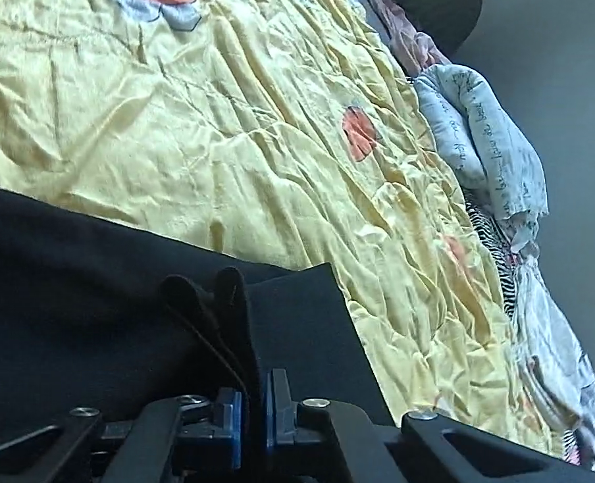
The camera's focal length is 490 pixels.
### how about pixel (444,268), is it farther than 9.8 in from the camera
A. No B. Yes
B

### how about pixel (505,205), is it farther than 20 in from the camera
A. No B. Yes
B

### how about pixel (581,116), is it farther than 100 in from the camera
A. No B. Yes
A

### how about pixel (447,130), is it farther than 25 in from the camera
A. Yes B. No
A

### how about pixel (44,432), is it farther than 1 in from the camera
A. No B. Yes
B

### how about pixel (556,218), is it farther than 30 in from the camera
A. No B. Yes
B

